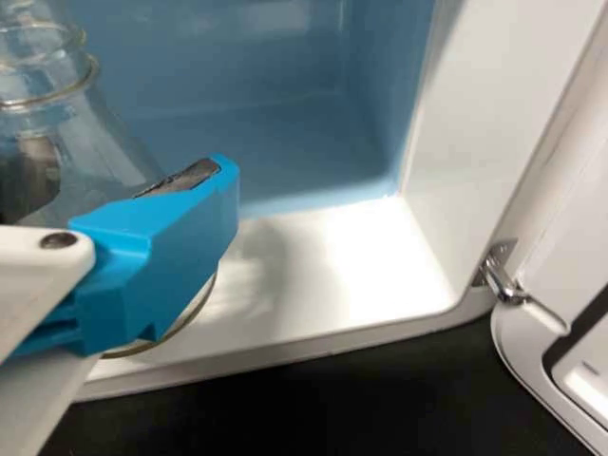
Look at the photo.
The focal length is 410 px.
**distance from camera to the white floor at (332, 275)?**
21.2 centimeters

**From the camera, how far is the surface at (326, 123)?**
28.9 centimeters

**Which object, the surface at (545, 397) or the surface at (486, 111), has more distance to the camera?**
the surface at (545, 397)

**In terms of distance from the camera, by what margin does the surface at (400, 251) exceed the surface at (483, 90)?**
5.5 centimeters

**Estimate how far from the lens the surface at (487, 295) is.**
21.1 centimeters

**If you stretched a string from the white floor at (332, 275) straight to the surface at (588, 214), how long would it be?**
11.1 centimeters

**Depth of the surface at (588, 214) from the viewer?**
14.6 centimeters

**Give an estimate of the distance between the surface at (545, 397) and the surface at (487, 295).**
5.2 centimeters

